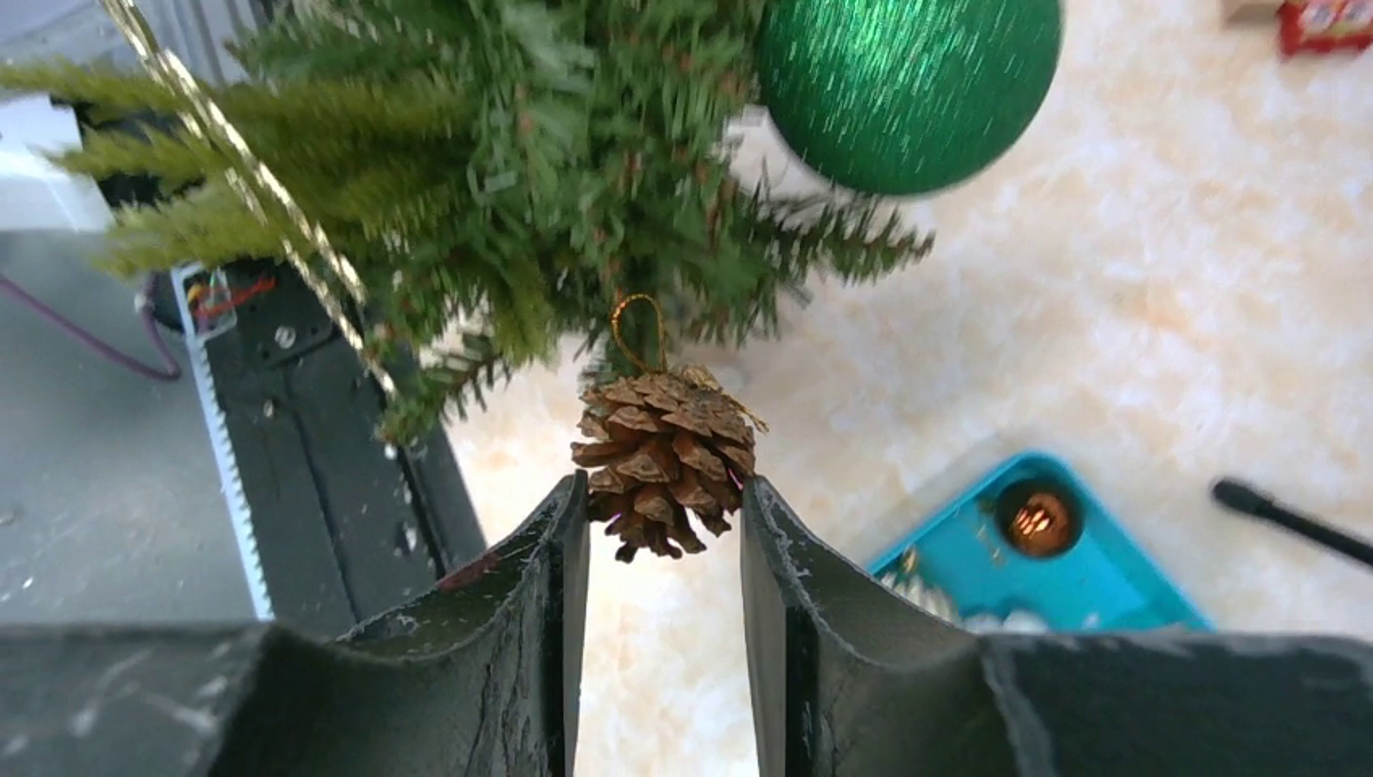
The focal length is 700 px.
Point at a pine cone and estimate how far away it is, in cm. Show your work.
Pixel: (669, 452)
Edges: (641, 376), (696, 552)
Apparent size = √((696 - 641)² + (552 - 376)²) = 184 px
Actual size ≈ 3.6 cm
Depth = focal length × actual size / apparent size = 700 × 3.6 / 184 = 13.7 cm
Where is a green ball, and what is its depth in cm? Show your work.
Pixel: (907, 81)
Edges: (763, 97), (1043, 97)
Apparent size = 1043 - 763 = 280 px
Actual size ≈ 6.9 cm
Depth = focal length × actual size / apparent size = 700 × 6.9 / 280 = 17.2 cm
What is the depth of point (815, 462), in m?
0.45
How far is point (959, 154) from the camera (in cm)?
17.4
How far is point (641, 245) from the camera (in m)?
0.17
